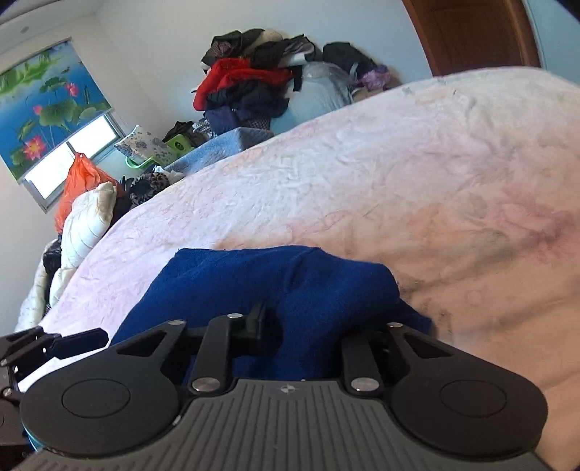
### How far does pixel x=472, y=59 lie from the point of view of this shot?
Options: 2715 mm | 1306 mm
1306 mm

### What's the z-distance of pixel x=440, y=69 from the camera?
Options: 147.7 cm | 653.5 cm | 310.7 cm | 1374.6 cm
147.7 cm

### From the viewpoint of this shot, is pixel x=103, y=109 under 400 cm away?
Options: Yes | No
Yes

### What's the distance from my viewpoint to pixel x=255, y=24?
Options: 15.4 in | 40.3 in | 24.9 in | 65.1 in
65.1 in

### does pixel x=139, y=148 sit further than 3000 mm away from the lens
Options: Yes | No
No

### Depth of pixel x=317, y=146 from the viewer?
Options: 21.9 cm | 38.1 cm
38.1 cm

